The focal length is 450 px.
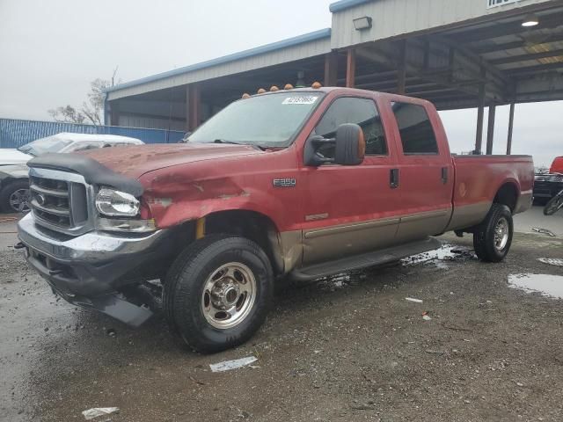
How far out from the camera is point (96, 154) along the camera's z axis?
3246 millimetres

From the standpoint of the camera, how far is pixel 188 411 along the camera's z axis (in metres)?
2.44

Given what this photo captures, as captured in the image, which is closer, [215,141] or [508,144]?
[215,141]

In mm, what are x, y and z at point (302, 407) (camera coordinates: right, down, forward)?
(114, 1082, 2477)

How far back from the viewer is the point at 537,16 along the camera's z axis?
1130cm

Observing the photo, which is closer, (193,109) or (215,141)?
(215,141)

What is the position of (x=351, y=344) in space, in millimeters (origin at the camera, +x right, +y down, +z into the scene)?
(514, 979, 3305)

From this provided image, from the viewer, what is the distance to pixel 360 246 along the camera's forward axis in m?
4.14

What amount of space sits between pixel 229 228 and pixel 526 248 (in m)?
5.71

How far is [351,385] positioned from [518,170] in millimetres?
4752

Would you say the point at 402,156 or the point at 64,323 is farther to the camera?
the point at 402,156

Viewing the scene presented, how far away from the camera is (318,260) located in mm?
3846

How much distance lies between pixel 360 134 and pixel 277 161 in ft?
2.19

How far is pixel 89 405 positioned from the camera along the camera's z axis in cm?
248

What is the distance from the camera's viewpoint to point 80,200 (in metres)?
2.87

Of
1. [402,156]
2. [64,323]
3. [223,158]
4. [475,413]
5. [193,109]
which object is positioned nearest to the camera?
[475,413]

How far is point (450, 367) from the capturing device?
2973 mm

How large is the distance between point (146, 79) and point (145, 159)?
20.9 metres

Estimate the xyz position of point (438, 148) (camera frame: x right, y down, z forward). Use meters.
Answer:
(1.74, -0.70, 5.00)

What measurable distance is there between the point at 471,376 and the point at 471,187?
9.89ft

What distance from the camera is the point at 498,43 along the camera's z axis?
14305 mm

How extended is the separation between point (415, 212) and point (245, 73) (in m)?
14.5

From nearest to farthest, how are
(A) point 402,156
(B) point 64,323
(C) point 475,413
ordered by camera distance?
(C) point 475,413 < (B) point 64,323 < (A) point 402,156
